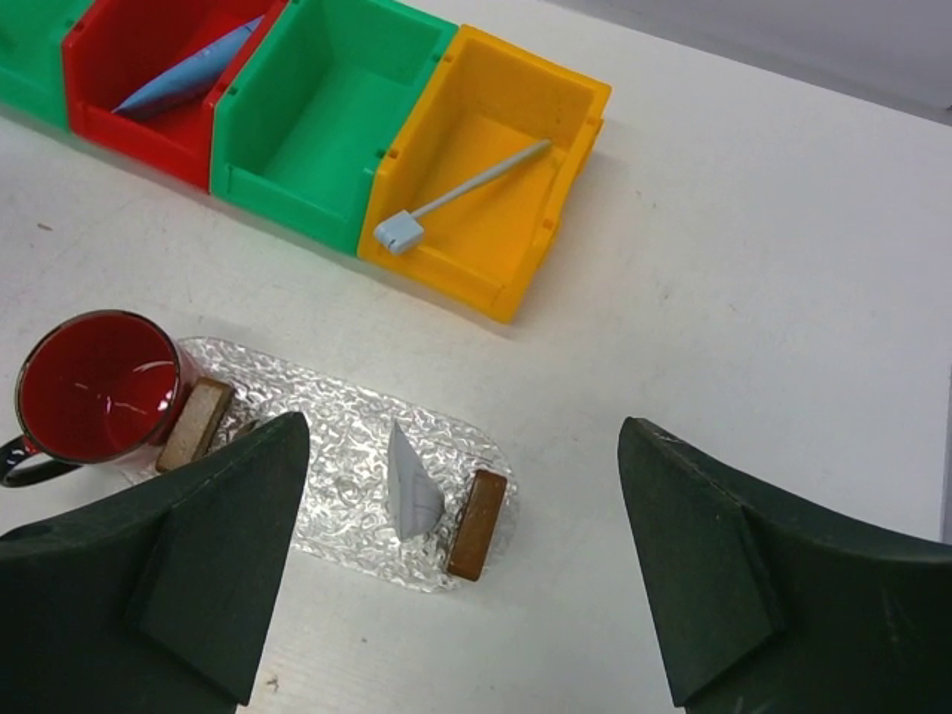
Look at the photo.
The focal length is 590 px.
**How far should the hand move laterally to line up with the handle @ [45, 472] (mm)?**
246 mm left

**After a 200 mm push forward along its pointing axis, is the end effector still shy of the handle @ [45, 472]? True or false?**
False

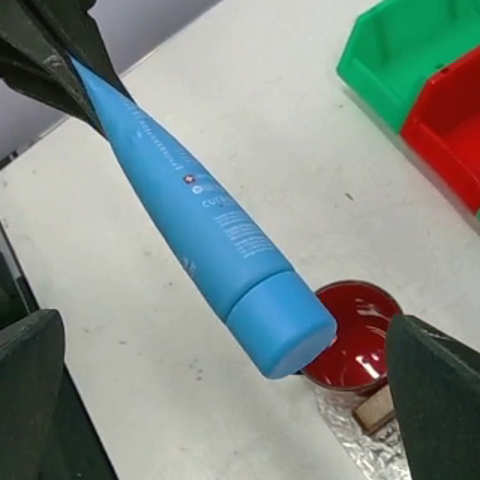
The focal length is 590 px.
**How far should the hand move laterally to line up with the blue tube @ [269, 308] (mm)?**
13 mm right

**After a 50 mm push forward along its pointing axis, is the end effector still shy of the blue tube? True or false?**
False

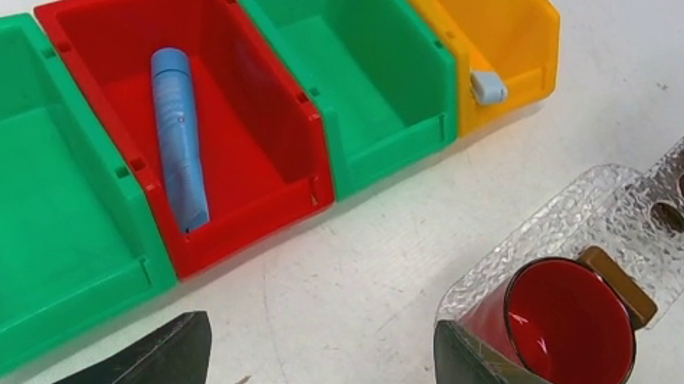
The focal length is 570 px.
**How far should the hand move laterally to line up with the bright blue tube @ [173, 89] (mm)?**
113 mm left

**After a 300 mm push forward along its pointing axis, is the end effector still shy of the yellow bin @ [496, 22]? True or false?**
True

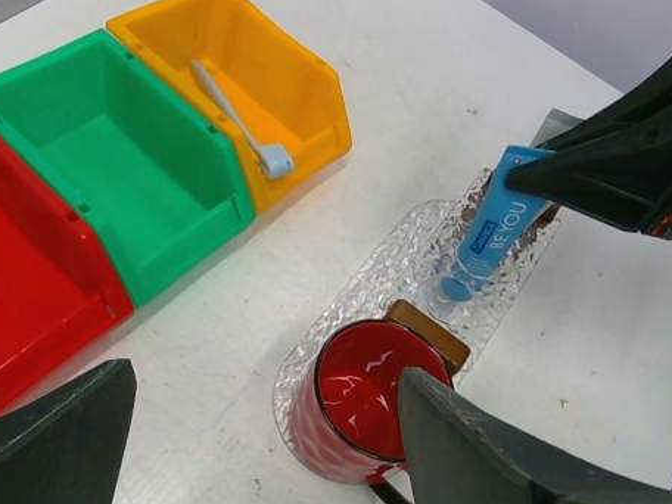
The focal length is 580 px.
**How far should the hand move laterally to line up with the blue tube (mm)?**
147 mm right

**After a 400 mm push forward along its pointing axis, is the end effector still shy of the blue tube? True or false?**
False

